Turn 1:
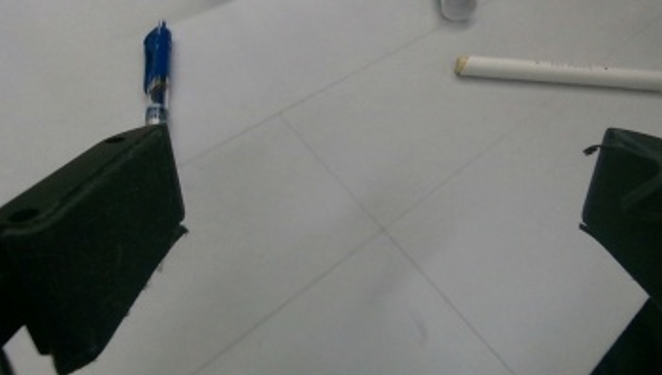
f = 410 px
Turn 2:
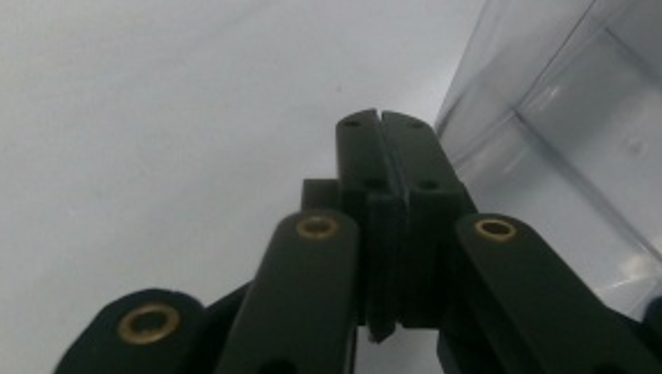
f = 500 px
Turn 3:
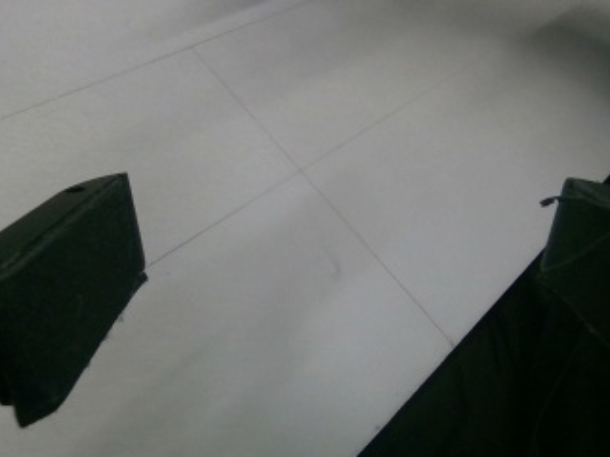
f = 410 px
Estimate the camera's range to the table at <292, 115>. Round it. About 9 inches.
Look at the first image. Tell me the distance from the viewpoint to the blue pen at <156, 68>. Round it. About 9 inches.
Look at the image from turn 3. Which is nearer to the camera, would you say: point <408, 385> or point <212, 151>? Point <408, 385>.
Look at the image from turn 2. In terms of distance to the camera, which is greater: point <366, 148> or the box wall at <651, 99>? The box wall at <651, 99>.
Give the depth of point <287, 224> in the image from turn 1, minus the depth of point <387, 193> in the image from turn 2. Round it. 5 inches.
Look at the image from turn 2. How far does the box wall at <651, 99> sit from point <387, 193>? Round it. About 4 inches.
